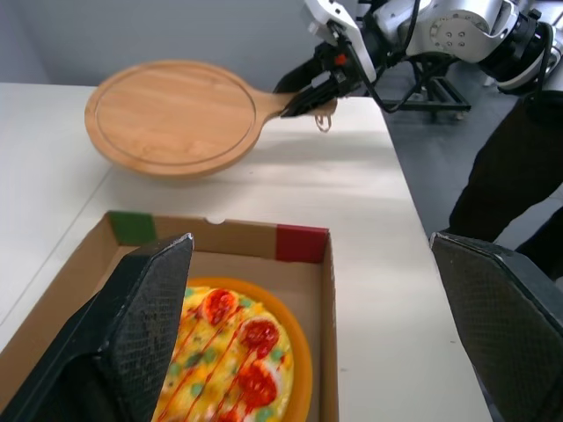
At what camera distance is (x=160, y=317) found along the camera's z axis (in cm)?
7.5

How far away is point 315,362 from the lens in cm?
27.0

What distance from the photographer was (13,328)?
276 millimetres

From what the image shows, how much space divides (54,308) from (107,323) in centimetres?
25.1

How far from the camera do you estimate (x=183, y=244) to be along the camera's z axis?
0.309 feet

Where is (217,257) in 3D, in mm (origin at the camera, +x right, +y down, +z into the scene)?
(-63, 44, 331)

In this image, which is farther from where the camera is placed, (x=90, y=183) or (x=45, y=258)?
(x=90, y=183)

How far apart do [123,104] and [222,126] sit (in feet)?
0.375

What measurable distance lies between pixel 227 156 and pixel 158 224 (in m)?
0.092

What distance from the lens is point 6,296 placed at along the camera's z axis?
297mm

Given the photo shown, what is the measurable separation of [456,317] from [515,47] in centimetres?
35.5

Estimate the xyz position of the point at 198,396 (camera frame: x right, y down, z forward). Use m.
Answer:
(-0.055, 0.119, 0.221)

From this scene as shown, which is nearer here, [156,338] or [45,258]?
[156,338]

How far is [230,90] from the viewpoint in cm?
39.9

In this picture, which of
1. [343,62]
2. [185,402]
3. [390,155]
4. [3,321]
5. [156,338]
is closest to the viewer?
[156,338]

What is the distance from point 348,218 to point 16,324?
320 mm

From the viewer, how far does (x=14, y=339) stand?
22.3cm

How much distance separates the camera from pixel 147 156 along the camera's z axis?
0.338 metres

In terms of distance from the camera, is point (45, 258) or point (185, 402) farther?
point (45, 258)

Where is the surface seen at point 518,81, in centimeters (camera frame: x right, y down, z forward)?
(24.2, -13.4, 35.4)

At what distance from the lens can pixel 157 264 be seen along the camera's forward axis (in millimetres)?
74

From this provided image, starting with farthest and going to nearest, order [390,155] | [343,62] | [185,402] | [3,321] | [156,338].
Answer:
1. [390,155]
2. [343,62]
3. [3,321]
4. [185,402]
5. [156,338]

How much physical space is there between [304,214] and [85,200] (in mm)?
250
